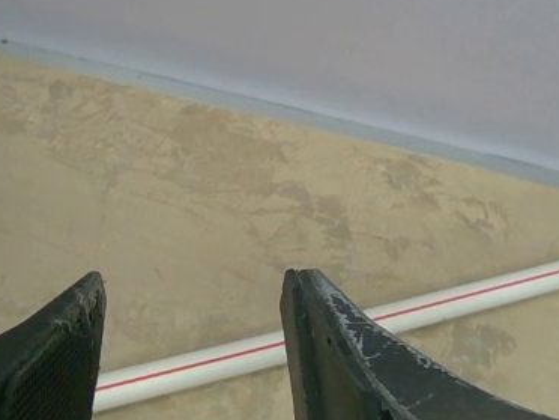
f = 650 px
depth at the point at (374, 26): 56.0 cm
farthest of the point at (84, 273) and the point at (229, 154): the point at (229, 154)
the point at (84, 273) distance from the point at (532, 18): 42.1 cm
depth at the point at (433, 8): 53.6 cm
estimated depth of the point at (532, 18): 53.7 cm
